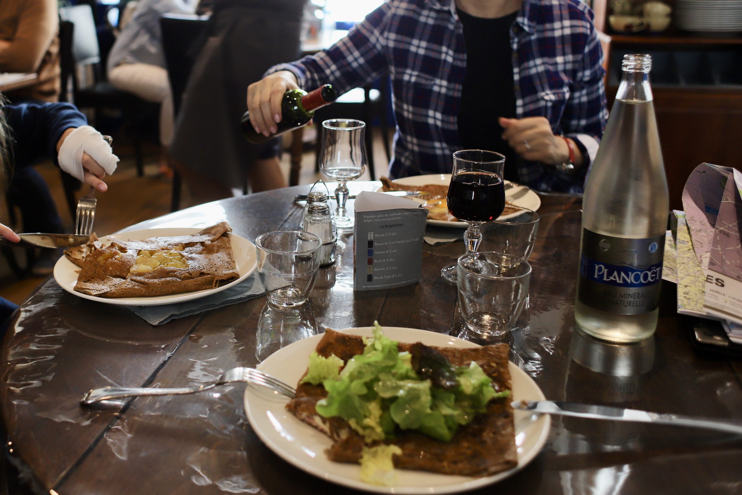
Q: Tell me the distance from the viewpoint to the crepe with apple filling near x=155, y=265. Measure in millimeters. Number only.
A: 1074
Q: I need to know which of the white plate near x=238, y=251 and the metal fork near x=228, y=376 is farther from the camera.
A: white plate
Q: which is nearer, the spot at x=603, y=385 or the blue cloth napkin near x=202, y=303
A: spot at x=603, y=385
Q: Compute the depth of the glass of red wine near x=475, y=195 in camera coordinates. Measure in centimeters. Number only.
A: 106.2
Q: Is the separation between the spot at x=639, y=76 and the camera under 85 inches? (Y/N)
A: Y.
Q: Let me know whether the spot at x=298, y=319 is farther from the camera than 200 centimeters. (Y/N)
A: N.
